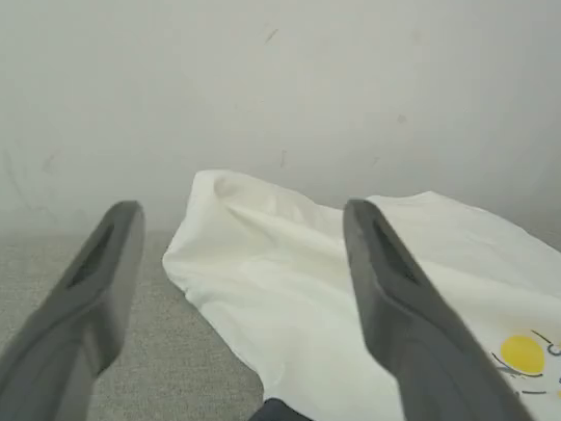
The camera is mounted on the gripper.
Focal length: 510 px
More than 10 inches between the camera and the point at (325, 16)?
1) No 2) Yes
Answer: 2
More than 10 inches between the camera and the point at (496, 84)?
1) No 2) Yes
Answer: 2
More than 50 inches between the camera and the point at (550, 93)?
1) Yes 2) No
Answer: 2
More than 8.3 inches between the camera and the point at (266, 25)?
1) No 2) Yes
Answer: 2
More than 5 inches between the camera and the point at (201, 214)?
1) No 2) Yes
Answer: 2
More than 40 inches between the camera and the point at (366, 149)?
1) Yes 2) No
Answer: 2
